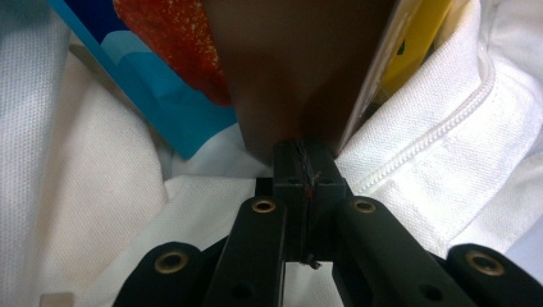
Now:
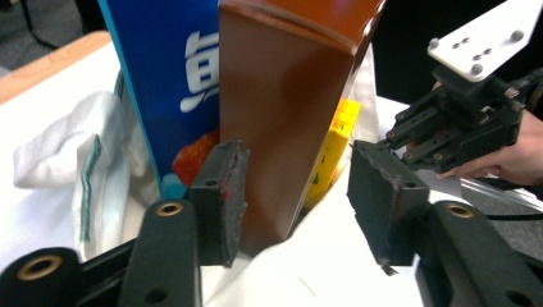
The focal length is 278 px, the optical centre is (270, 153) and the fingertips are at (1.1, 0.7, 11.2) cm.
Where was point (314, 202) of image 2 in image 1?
[391, 91]
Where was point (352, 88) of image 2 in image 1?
out of view
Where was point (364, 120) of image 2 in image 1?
out of view
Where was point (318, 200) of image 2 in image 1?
[399, 85]
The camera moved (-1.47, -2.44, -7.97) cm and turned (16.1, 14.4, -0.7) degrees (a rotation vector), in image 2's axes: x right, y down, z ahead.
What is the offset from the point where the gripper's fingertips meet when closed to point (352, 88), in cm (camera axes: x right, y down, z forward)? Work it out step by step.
Match in image 1: out of view, so can't triangulate
Depth ≈ 28.4 cm
Right of the camera = (x - centre x) × depth / focal length = (352 - 270) × 28.4 / 278 = 8.4 cm
Down from the camera = (y - centre y) × depth / focal length = (88 - 153) × 28.4 / 278 = -6.6 cm
From the fingertips = (right, down, depth) - fingertips = (8.4, -6.6, 28.4) - (1.1, 0.7, 11.2) = (7.3, -7.3, 17.2) cm
Between the fingers? no
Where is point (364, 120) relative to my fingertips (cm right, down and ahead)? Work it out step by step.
Match in image 1: out of view, so can't triangulate
Depth ≈ 28.2 cm
Right of the camera = (x - centre x) × depth / focal length = (364 - 270) × 28.2 / 278 = 9.5 cm
Down from the camera = (y - centre y) × depth / focal length = (120 - 153) × 28.2 / 278 = -3.3 cm
From the fingertips = (right, down, depth) - fingertips = (9.5, -3.3, 28.2) - (1.1, 0.7, 11.2) = (8.4, -4.0, 17.0) cm
Between the fingers? no
